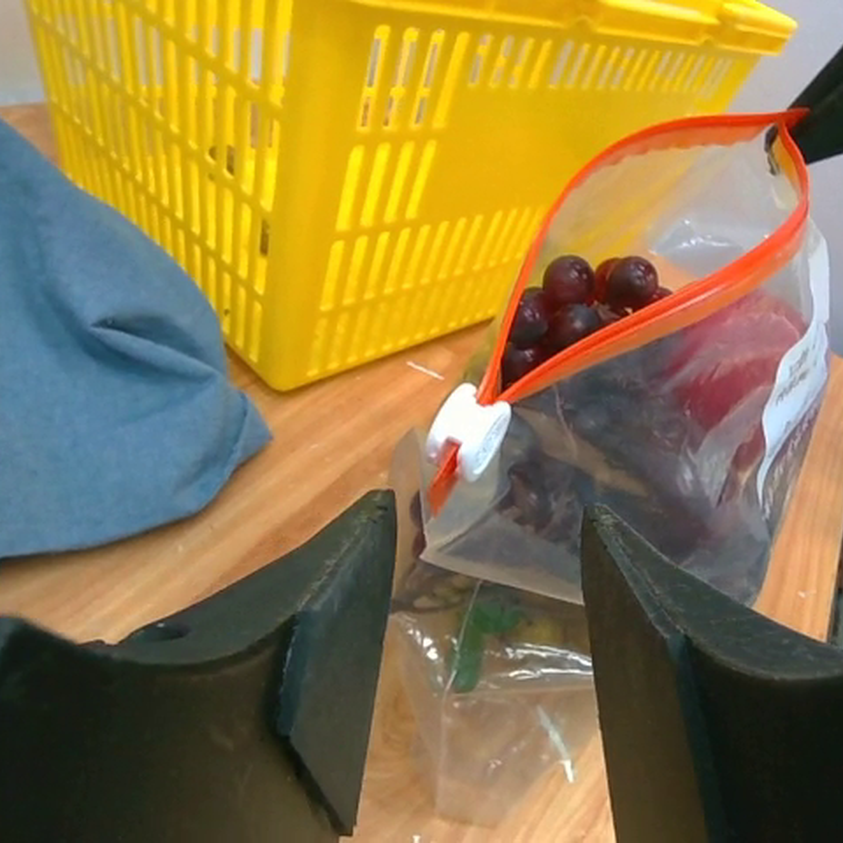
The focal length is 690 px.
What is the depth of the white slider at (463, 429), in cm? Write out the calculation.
Actual size ~ 1.7 cm
Opposite edges: (438, 416), (497, 447)
Size in pixels = sqrt((497 - 438)**2 + (447 - 416)**2) = 67 px
Depth = focal length * actual size / size in pixels = 690 * 1.7 / 67 = 17.5 cm
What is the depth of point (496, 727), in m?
0.290
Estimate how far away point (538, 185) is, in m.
0.416
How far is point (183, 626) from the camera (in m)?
0.076
